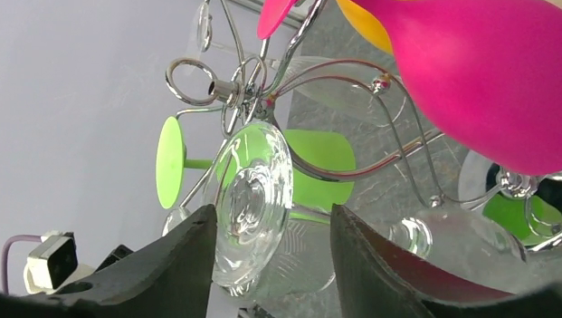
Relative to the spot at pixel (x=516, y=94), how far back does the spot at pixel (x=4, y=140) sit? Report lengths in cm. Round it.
approximately 54 cm
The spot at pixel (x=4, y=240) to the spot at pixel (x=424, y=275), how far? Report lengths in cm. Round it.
approximately 84 cm
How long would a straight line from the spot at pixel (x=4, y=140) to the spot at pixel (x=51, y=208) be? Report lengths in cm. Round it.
approximately 15 cm
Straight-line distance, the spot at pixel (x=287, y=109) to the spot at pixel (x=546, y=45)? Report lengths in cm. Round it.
approximately 76 cm
